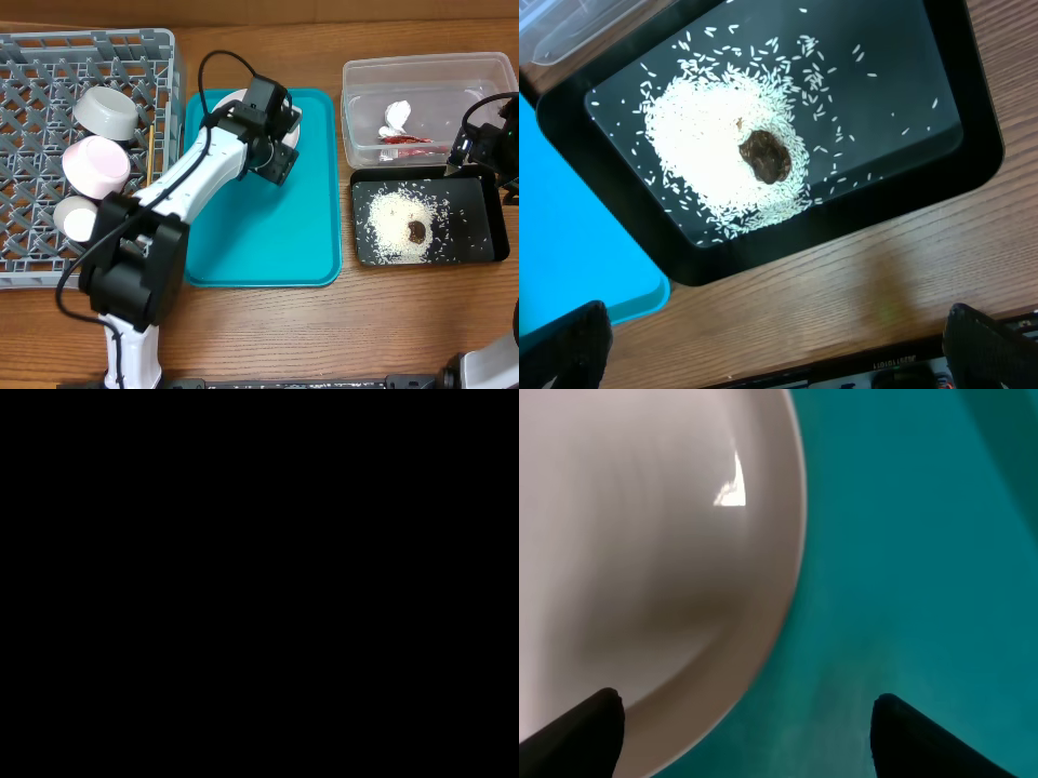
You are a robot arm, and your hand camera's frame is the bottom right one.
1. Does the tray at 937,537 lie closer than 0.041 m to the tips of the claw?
No.
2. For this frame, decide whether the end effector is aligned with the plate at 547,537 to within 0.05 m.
No.
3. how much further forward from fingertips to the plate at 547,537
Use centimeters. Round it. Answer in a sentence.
The fingertips would draw level with the plate at 547,537 after a forward move of 4 cm.
